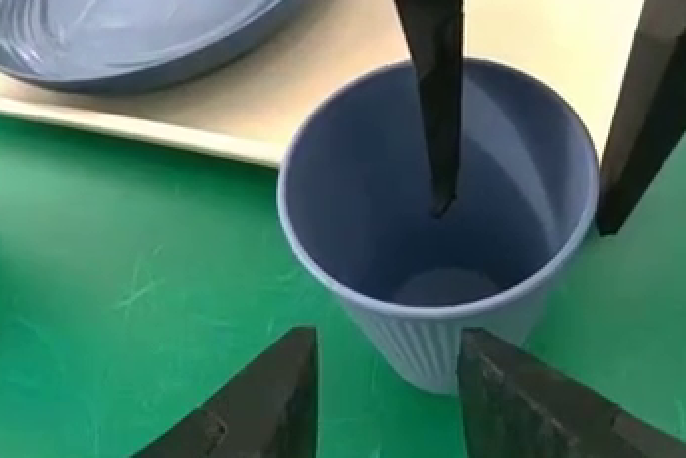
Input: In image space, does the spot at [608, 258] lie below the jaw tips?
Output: no
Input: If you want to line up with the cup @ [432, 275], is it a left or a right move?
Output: right
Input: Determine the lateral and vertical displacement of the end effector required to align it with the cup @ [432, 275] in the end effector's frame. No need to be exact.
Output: right 0.03 metres and down 0.05 metres
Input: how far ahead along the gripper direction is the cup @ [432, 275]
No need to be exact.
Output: 0.14 metres
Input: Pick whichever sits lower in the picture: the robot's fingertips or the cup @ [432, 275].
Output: the robot's fingertips
